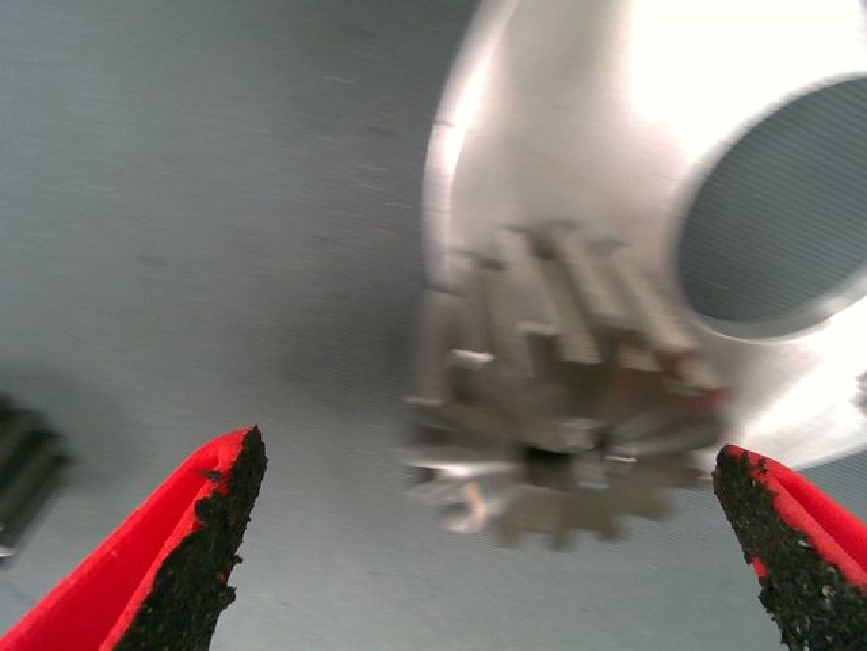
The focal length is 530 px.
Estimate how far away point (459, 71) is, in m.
0.084
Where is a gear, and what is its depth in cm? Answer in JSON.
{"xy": [566, 399], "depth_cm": 7.6}
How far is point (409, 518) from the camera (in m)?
0.152
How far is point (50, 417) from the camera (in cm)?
12.3
